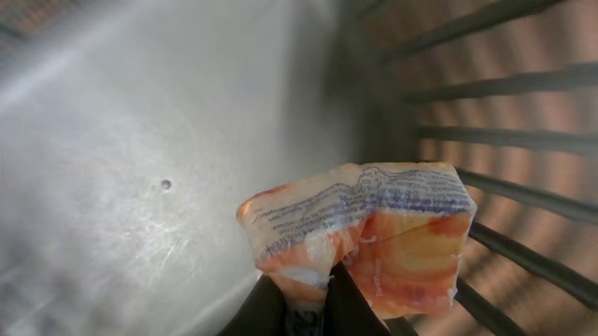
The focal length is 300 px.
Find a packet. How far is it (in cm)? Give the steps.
Position in the image: (378, 216)
Endpoints: (255, 262), (469, 225)
Apparent span = √((469 - 255)² + (262 - 225)²) = 217 px
Physical span ≈ 5.7 cm
Depth = focal length · physical span / apparent span = 300 · 5.7 / 217 = 7.9 cm
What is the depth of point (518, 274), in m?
0.15
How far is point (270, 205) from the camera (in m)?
0.07
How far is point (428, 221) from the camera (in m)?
0.08
